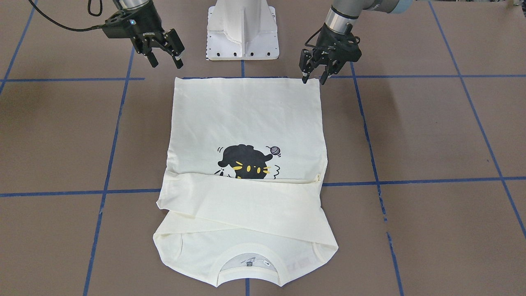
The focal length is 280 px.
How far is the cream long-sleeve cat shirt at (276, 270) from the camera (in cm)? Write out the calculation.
Real span ~ 31.1 cm
Opposite edges: (219, 287), (333, 253)
Apparent span = sqrt((333 - 219)**2 + (287 - 253)**2) = 119 px
Depth = focal length * real span / apparent span = 280 * 31.1 / 119 = 73.2 cm
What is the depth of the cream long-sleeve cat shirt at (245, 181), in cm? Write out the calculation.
Real span ~ 65.6 cm
Opposite edges: (245, 77), (245, 285)
Apparent span = 285 - 77 = 208 px
Depth = focal length * real span / apparent span = 280 * 65.6 / 208 = 88.3 cm
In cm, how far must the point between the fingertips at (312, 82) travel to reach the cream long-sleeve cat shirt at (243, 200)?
41.4
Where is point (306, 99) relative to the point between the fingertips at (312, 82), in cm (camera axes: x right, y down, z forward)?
-0.4, 3.6, 9.3
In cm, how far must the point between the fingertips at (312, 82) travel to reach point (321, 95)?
11.2
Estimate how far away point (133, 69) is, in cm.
99.7
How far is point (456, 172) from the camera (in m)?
0.885
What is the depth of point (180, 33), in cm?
107.0
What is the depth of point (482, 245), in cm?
79.0
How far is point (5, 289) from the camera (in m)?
0.699
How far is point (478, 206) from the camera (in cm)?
84.4
